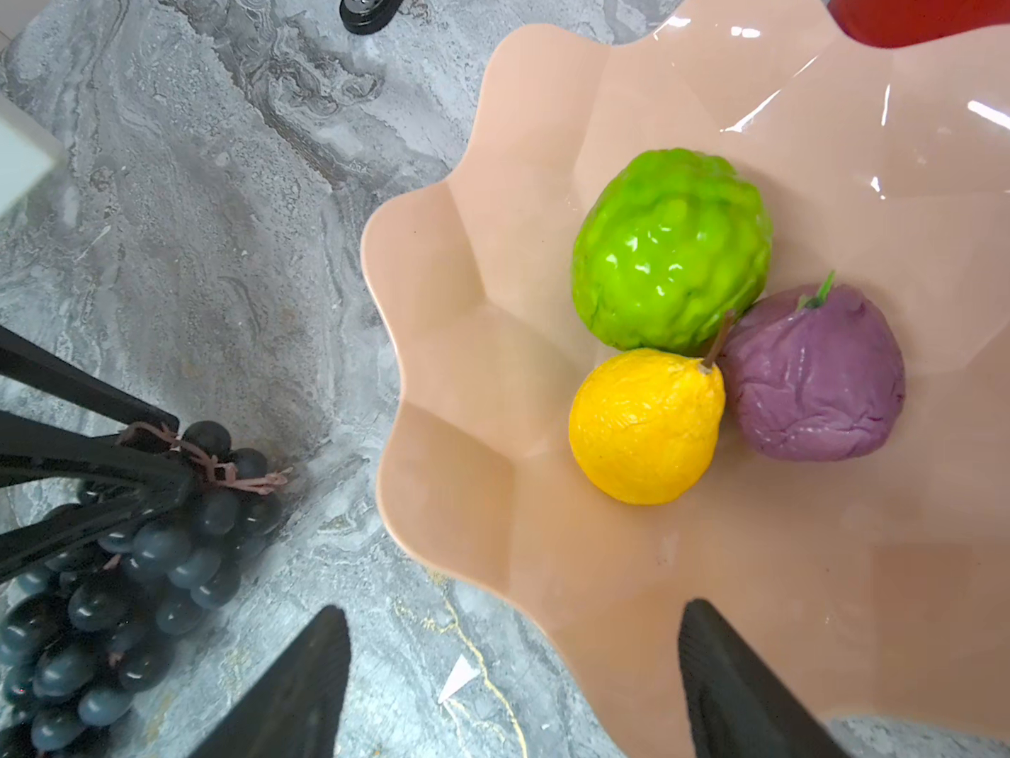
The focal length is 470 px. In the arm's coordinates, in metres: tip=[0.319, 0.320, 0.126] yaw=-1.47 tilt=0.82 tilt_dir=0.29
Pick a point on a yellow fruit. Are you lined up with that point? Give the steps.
Yellow fruit: at (648, 406)
Spot straight below the gripper: (542, 594)
Gap right in the picture ~ 0.036 m
Gap up in the picture ~ 0.053 m
Picture right, in the arm's axes = (cos(yaw), sin(yaw)) = (cos(-1.47), sin(-1.47)) = (0.101, -0.995)
Picture up, in the arm's axes = (-sin(yaw), cos(yaw)) = (0.995, 0.101)
Move = gap right * picture right + gap up * picture up = 0.036 * (0.101, -0.995) + 0.053 * (0.995, 0.101) = (0.056, -0.030) m
New position = tip + move = (0.319, 0.320) + (0.056, -0.030) = (0.375, 0.290) m
Distance to move = sqrt(0.056**2 + (-0.030)**2) = 0.064 m
Lined up (within 0.02 m)? 0.064 >= 0.02, so no
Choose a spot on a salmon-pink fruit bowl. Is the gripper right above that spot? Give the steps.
Salmon-pink fruit bowl: at (907, 574)
Spot straight below the gripper: (542, 594)
Gap right in the picture ~ 0.111 m
Gap up in the picture ~ 0.006 m
Picture right, in the arm's axes = (cos(yaw), sin(yaw)) = (cos(-1.47), sin(-1.47)) = (0.101, -0.995)
Picture up, in the arm's axes = (-sin(yaw), cos(yaw)) = (0.995, 0.101)
Move = gap right * picture right + gap up * picture up = 0.111 * (0.101, -0.995) + 0.006 * (0.995, 0.101) = (0.017, -0.110) m
New position = tip + move = (0.319, 0.320) + (0.017, -0.110) = (0.336, 0.210) m
Distance to move = sqrt(0.017**2 + (-0.110)**2) = 0.111 m
Lined up (within 0.02 m)? 0.111 >= 0.02, so no
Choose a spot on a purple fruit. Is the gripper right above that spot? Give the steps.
Purple fruit: at (813, 368)
Spot straight below the gripper: (542, 594)
Gap right in the picture ~ 0.087 m
Gap up in the picture ~ 0.062 m
Picture right, in the arm's axes = (cos(yaw), sin(yaw)) = (cos(-1.47), sin(-1.47)) = (0.101, -0.995)
Picture up, in the arm's axes = (-sin(yaw), cos(yaw)) = (0.995, 0.101)
Move = gap right * picture right + gap up * picture up = 0.087 * (0.101, -0.995) + 0.062 * (0.995, 0.101) = (0.070, -0.080) m
New position = tip + move = (0.319, 0.320) + (0.070, -0.080) = (0.389, 0.240) m
Distance to move = sqrt(0.070**2 + (-0.080)**2) = 0.106 m
Lined up (within 0.02 m)? 0.106 >= 0.02, so no
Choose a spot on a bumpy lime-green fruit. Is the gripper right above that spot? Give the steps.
Bumpy lime-green fruit: at (676, 235)
Spot straight below the gripper: (542, 594)
Gap right in the picture ~ 0.048 m
Gap up in the picture ~ 0.100 m
Picture right, in the arm's axes = (cos(yaw), sin(yaw)) = (cos(-1.47), sin(-1.47)) = (0.101, -0.995)
Picture up, in the arm's axes = (-sin(yaw), cos(yaw)) = (0.995, 0.101)
Move = gap right * picture right + gap up * picture up = 0.048 * (0.101, -0.995) + 0.100 * (0.995, 0.101) = (0.104, -0.038) m
New position = tip + move = (0.319, 0.320) + (0.104, -0.038) = (0.423, 0.282) m
Distance to move = sqrt(0.104**2 + (-0.038)**2) = 0.111 m
Lined up (within 0.02 m)? 0.111 >= 0.02, so no
